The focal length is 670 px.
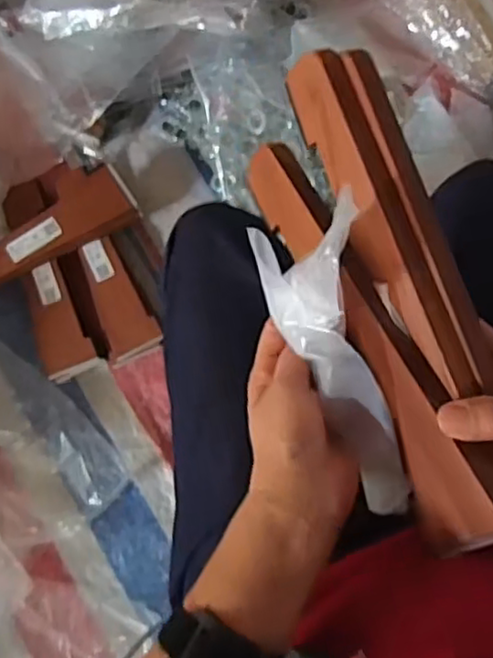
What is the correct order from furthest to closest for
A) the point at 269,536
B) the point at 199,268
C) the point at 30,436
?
the point at 30,436 → the point at 199,268 → the point at 269,536

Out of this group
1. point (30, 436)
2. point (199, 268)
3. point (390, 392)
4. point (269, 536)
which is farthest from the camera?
point (30, 436)

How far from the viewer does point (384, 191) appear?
39.3 centimetres

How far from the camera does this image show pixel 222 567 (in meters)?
0.375

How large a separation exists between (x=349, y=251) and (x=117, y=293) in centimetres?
64.8

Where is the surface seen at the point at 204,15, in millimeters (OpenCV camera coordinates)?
(-60, -444, 909)

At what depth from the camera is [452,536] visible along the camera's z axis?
0.401 metres

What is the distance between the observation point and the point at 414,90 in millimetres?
1018

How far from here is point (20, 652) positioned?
3.391 feet

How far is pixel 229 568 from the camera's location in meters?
0.374

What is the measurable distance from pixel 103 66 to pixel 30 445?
0.555 meters

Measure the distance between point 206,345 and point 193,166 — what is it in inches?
21.75

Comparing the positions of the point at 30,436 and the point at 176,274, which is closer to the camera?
the point at 176,274

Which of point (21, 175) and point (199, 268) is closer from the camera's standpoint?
point (199, 268)

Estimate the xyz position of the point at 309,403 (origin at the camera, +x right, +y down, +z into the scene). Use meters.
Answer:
(0.038, 0.044, 0.403)

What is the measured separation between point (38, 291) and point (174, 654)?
2.377ft

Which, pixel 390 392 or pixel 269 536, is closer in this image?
pixel 269 536

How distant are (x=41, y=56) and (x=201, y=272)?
1.965 ft

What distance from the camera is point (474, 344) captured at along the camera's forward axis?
0.384m

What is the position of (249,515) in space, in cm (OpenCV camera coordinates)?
(0.2, 10.3, 38.5)

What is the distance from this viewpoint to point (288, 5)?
1.011 meters

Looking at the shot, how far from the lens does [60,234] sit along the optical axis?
0.973m

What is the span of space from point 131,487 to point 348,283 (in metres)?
0.694
